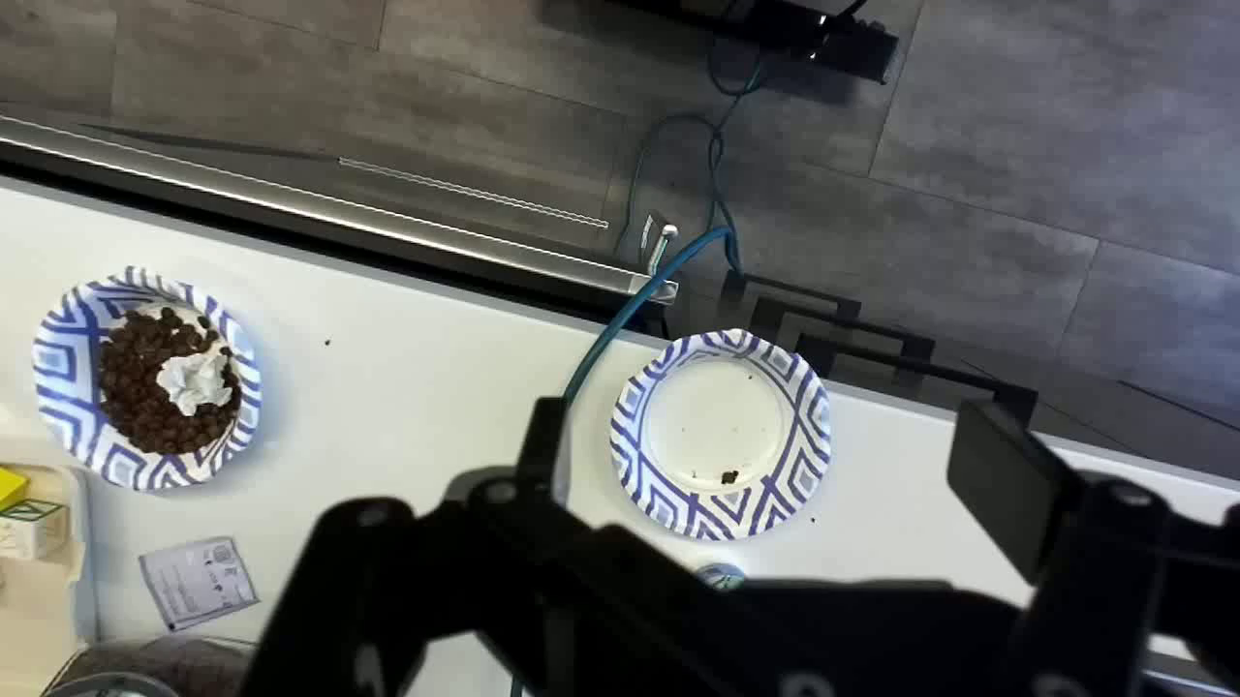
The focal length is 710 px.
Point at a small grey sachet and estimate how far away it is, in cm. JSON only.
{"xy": [199, 582], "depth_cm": 54.5}
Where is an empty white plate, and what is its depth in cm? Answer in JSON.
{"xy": [711, 417], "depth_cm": 51.4}
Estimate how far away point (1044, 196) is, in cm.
132.8
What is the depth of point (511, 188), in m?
1.325
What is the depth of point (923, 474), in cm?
51.8
